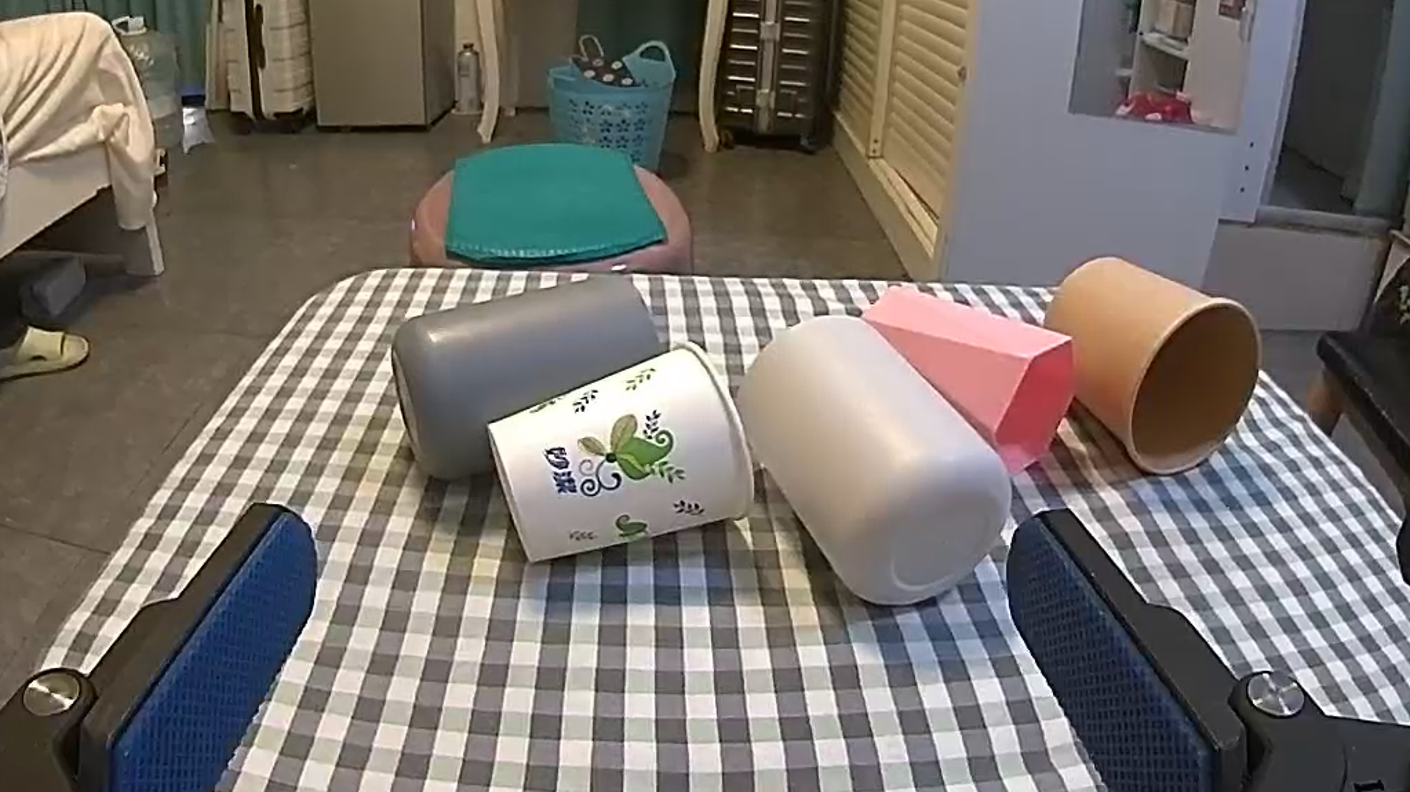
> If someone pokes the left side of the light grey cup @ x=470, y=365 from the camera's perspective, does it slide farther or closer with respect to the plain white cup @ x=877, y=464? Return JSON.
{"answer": "closer"}
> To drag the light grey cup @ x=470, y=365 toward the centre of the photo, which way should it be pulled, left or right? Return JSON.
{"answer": "right"}
